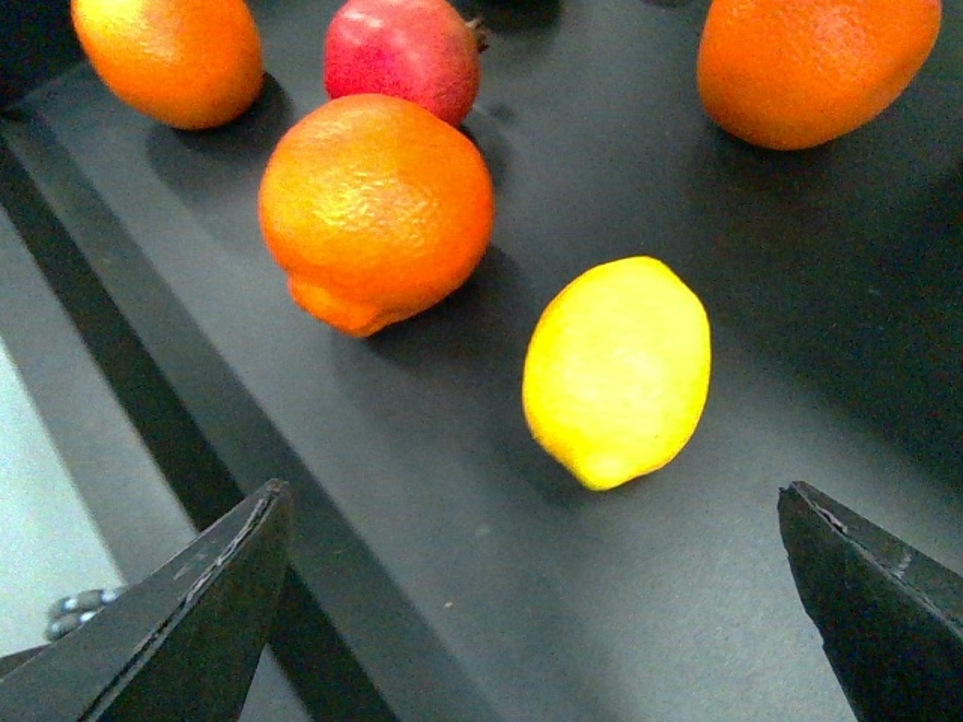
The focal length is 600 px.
Operator: How wide does the hand have to open to take the yellow lemon at (x=619, y=375)?
(A) 0.08 m (B) 0.16 m (C) 0.04 m
Robot: (A)
Operator: Say which is nearer to the lens: the yellow lemon at (x=619, y=375) or the red fruit at (x=402, y=53).
(A) the yellow lemon (B) the red fruit
Robot: (A)
Operator: From this vantage point, how far off is the black shelf at (x=452, y=603)?
(A) 0.12 m (B) 0.22 m
Robot: (B)
Operator: Tell me the distance between the black shelf at (x=452, y=603) and the yellow lemon at (x=619, y=375).
(A) 0.05 m (B) 0.11 m (C) 0.22 m
Robot: (B)
Operator: From this vantage point, how far off is the orange at (x=378, y=211)?
(A) 0.06 m (B) 0.22 m (C) 0.10 m (D) 0.14 m
Robot: (B)
